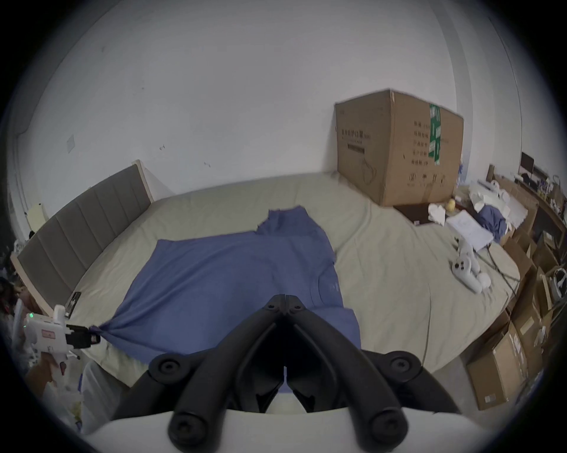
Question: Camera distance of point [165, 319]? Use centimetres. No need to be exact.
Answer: 29 centimetres

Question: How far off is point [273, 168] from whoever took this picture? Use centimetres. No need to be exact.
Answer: 112 centimetres

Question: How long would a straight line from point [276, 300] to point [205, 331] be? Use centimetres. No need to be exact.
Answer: 29 centimetres

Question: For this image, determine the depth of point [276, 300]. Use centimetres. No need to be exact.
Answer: 10 centimetres

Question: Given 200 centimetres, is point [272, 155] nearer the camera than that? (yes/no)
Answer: Yes

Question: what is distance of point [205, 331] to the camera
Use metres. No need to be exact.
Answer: 0.28 metres

